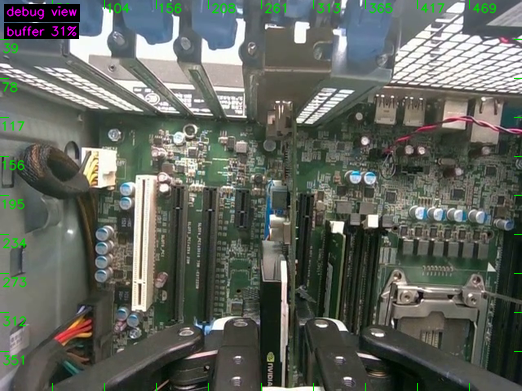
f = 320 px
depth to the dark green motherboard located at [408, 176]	21.2 cm
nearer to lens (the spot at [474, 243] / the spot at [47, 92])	the spot at [47, 92]
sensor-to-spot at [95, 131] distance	20.5 cm
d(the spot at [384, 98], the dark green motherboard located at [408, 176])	5.6 cm
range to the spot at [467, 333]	22.1 cm
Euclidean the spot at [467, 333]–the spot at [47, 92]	29.4 cm
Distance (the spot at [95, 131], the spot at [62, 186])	6.6 cm
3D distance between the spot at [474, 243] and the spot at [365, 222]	8.4 cm
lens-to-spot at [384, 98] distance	19.1 cm
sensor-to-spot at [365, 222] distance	19.8 cm
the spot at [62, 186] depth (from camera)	15.2 cm
